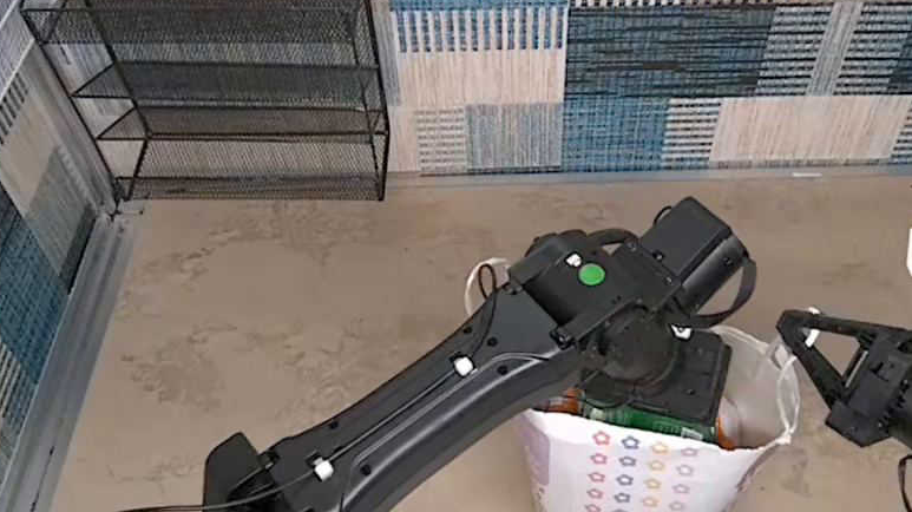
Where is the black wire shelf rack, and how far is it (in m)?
(201, 65), 1.126 m
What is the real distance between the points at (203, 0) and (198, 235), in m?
0.30
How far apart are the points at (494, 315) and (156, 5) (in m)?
0.74
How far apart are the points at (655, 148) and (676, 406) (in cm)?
65.7
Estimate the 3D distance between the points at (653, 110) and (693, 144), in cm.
9.1
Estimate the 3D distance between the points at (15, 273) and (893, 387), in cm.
94.9
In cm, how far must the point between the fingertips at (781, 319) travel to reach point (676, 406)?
10.1
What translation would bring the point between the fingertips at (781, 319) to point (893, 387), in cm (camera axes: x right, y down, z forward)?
3.7, 3.5, -9.9
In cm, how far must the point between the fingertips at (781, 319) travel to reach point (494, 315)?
23.0
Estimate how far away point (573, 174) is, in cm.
128.5
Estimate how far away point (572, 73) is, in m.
1.16
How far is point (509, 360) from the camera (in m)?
0.51
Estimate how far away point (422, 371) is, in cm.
50.9
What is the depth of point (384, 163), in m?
1.15
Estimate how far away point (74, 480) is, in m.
0.96
